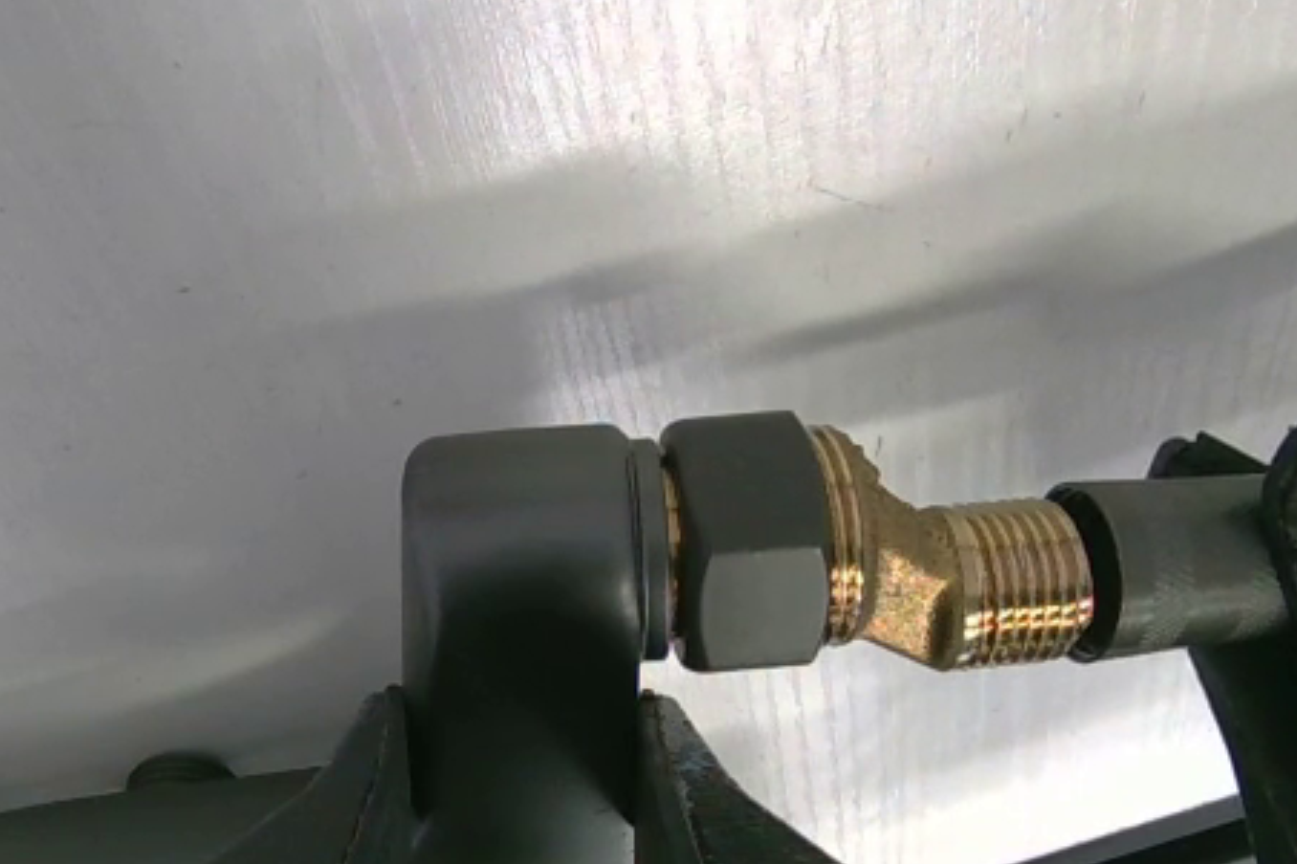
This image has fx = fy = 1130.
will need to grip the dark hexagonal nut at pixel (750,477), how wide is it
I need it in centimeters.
1.5 cm
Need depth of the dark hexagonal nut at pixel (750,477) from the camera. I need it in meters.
0.117 m
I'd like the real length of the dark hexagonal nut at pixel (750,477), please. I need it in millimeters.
27 mm
